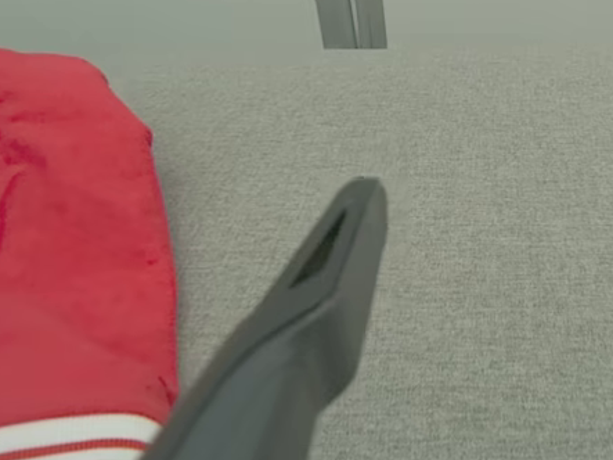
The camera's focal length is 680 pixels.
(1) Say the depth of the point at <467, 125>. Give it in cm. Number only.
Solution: 35.9
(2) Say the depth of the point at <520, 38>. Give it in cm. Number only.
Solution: 73.0
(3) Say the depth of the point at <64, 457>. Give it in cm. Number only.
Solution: 19.9
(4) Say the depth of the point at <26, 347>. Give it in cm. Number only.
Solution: 23.8
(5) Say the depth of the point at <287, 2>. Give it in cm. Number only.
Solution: 77.9
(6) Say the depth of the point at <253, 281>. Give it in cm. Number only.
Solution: 28.8
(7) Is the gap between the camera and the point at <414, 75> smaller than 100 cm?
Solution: Yep
